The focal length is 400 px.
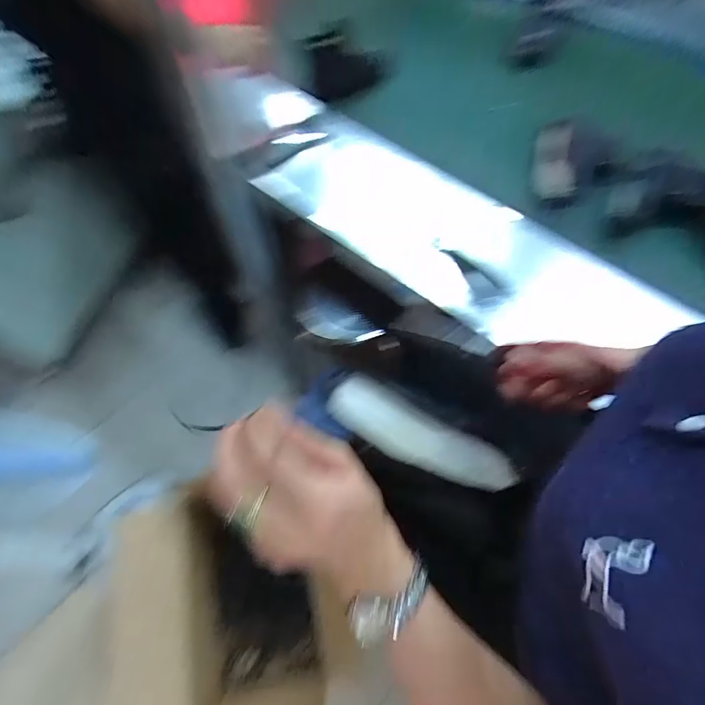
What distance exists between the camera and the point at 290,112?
1.087 meters

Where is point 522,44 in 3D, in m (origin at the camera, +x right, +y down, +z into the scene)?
(0.415, -0.749, 0.967)

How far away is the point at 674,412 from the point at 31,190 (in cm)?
140.8

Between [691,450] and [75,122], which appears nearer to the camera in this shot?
[691,450]

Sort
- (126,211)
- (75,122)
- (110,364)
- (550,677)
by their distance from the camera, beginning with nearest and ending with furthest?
(550,677), (75,122), (126,211), (110,364)

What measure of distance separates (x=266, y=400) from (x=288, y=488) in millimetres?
1350

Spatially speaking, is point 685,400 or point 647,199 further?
point 647,199

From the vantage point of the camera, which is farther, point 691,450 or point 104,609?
point 104,609

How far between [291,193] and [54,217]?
779 millimetres

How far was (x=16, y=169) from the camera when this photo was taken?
1017 millimetres

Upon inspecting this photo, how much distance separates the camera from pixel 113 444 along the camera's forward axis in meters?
1.359

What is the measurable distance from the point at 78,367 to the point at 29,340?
15.8cm

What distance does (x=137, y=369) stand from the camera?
1.350 metres

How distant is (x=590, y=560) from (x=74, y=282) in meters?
1.462

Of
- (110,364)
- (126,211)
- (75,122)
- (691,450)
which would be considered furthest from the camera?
(110,364)

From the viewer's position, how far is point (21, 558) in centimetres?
71.5

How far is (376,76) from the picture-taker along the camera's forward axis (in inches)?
45.64

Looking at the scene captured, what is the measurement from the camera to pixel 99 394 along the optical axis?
1.349 metres

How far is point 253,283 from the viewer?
1.180 m

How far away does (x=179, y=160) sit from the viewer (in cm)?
80.1

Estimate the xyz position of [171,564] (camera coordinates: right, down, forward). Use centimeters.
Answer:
(-67.6, 79.3, 148.6)

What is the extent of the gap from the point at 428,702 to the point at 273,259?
969 mm

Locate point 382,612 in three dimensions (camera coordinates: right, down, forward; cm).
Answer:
(1.8, 15.7, 24.0)
